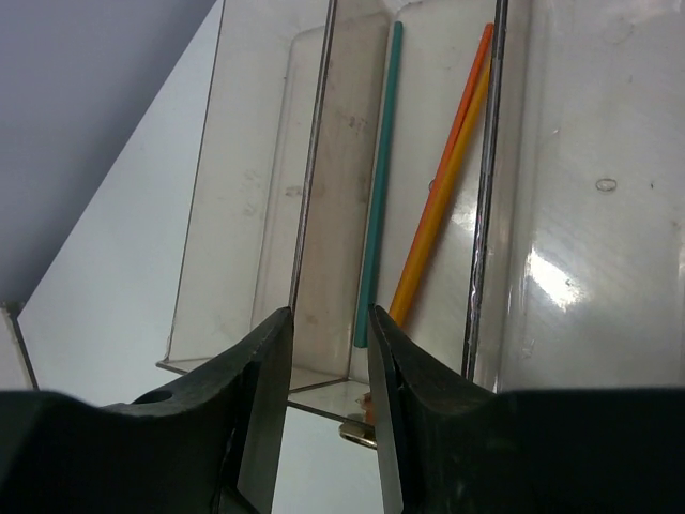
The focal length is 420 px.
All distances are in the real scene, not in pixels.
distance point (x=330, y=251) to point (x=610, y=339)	130 millimetres.
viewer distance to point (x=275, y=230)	274 millimetres.
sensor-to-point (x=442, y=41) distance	233 millimetres.
